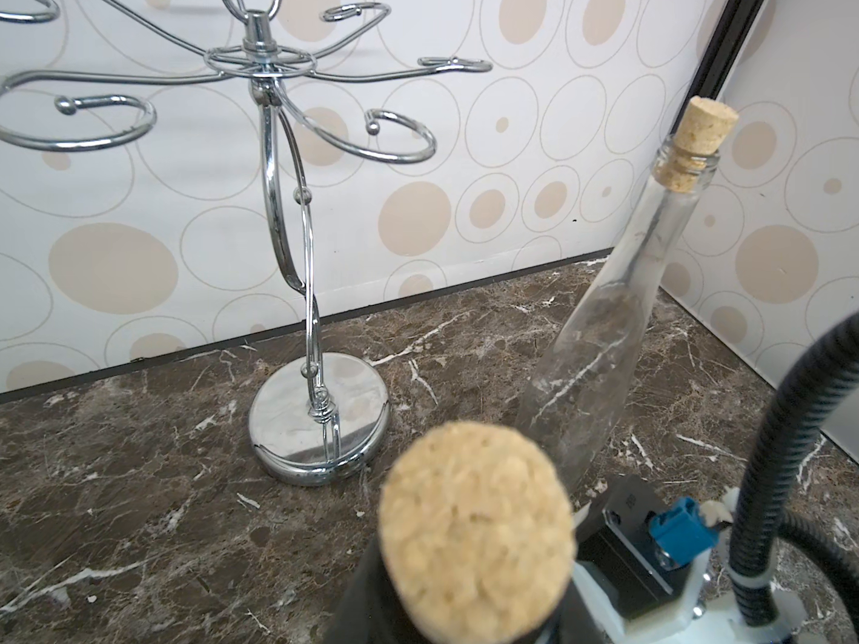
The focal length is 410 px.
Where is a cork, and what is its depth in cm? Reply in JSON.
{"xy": [475, 504], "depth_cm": 6.8}
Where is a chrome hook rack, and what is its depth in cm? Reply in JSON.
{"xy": [317, 423], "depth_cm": 41.1}
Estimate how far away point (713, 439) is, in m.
0.47
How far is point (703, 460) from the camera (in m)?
0.45
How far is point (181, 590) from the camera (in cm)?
32.4
